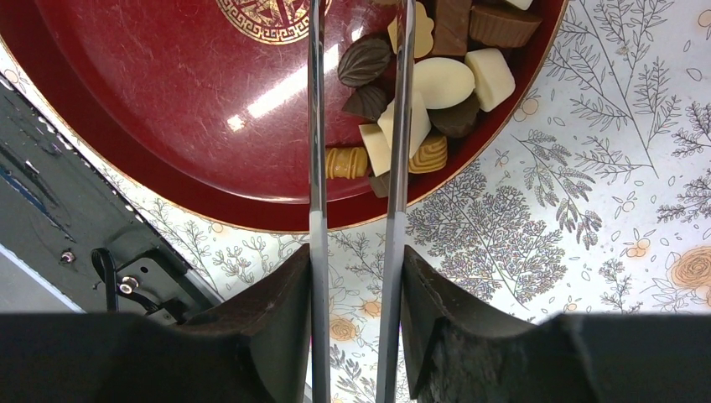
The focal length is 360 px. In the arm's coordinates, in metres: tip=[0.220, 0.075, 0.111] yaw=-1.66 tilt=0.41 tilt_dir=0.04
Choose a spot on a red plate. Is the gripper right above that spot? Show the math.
Red plate: pixel (171, 77)
Spot straight below the gripper: (366, 169)
Gap right in the picture ≈ -0.122 m
Gap up in the picture ≈ 0.055 m
Picture right, in the arm's axes = (cos(yaw), sin(yaw)) = (cos(-1.66), sin(-1.66)) = (-0.089, -0.996)
Picture up, in the arm's axes = (-sin(yaw), cos(yaw)) = (0.996, -0.089)
Move = gap right * picture right + gap up * picture up = -0.122 * (-0.089, -0.996) + 0.055 * (0.996, -0.089) = (0.066, 0.117) m
New position = tip + move = (0.220, 0.075) + (0.066, 0.117) = (0.286, 0.192) m
Distance to move = sqrt(0.066^2 + 0.117^2) = 0.134 m
Lined up (within 0.02 m)? 0.134 >= 0.02, so no
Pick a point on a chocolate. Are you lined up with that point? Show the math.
Chocolate: pixel (364, 62)
Spot straight below the gripper: (366, 169)
Gap right in the picture ≈ -0.002 m
Gap up in the picture ≈ 0.064 m
Picture right, in the arm's axes = (cos(yaw), sin(yaw)) = (cos(-1.66), sin(-1.66)) = (-0.089, -0.996)
Picture up, in the arm's axes = (-sin(yaw), cos(yaw)) = (0.996, -0.089)
Move = gap right * picture right + gap up * picture up = -0.002 * (-0.089, -0.996) + 0.064 * (0.996, -0.089) = (0.064, -0.004) m
New position = tip + move = (0.220, 0.075) + (0.064, -0.004) = (0.284, 0.071) m
Distance to move = sqrt(0.064^2 + (-0.004)^2) = 0.064 m
Lined up (within 0.02 m)? 0.064 >= 0.02, so no
